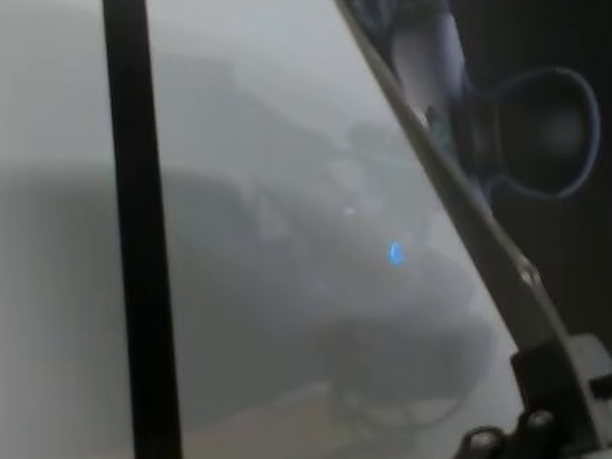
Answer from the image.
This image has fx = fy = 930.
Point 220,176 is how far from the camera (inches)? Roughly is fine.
12
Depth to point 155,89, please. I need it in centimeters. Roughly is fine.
28
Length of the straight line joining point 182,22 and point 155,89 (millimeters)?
26
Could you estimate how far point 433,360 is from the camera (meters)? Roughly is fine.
0.38
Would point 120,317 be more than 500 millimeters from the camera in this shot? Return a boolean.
false
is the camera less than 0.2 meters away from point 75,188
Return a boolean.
false
